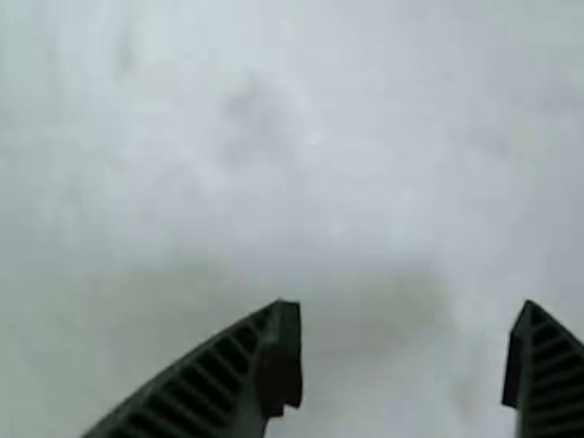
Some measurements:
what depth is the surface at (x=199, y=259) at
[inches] 6.1 in.
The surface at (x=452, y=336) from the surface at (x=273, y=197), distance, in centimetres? 4.8 cm.
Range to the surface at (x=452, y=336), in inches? 5.6 in.
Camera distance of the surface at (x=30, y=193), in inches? 6.4 in.
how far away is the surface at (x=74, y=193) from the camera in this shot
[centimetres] 16.0 cm.
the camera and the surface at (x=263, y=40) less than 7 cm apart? No.
